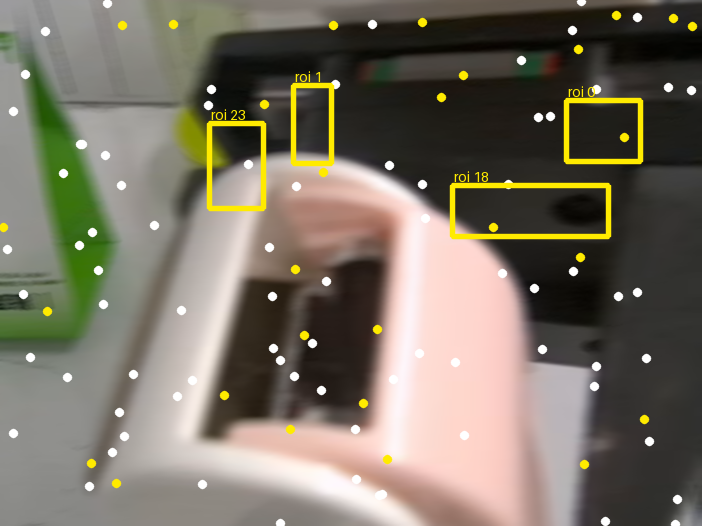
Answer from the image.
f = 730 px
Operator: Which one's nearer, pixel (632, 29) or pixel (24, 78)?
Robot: pixel (632, 29)
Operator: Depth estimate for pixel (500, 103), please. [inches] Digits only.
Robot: 4.2
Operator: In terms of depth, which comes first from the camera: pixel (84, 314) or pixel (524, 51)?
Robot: pixel (524, 51)
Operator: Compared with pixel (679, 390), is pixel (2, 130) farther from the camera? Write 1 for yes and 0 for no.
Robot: 1
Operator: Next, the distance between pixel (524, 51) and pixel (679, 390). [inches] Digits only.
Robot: 2.0
